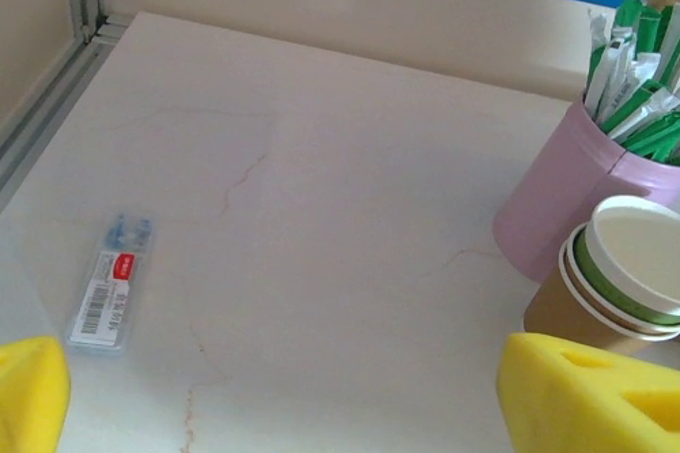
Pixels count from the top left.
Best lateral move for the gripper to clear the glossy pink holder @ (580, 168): left.
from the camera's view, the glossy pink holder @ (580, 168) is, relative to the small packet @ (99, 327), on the right.
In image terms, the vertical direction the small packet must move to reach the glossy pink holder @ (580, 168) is up.
